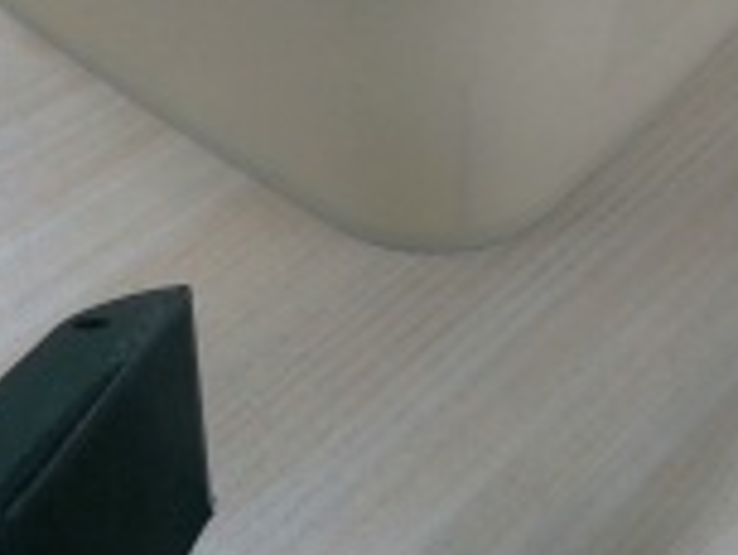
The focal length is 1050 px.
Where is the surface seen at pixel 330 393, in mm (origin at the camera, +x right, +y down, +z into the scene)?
(-5, 17, 153)

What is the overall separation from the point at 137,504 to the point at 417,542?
61 mm

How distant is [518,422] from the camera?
148 millimetres

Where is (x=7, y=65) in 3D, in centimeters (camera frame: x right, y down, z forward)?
(-6.5, -3.9, 19.8)

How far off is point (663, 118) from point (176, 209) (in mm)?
85

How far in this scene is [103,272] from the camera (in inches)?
6.63

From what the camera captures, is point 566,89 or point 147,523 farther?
point 566,89

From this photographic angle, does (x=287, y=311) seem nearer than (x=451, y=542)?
No

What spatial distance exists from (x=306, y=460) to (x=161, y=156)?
0.06 m

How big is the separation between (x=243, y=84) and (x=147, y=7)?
19 millimetres

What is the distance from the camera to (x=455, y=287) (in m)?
0.16

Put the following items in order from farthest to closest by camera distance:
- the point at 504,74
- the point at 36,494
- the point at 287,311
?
the point at 287,311 → the point at 504,74 → the point at 36,494

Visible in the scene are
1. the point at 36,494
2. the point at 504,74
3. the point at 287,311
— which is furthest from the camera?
the point at 287,311

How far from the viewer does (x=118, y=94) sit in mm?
192

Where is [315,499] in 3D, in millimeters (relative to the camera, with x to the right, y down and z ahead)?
(-7, 30, 143)

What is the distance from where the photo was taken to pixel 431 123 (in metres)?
0.14

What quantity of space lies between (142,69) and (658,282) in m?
0.09

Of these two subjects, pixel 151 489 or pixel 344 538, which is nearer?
pixel 151 489

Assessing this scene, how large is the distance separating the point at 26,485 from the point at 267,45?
88mm

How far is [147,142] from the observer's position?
18.5cm

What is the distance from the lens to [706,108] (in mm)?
181

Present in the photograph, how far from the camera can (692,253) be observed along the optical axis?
0.16m

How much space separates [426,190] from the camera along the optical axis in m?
0.15
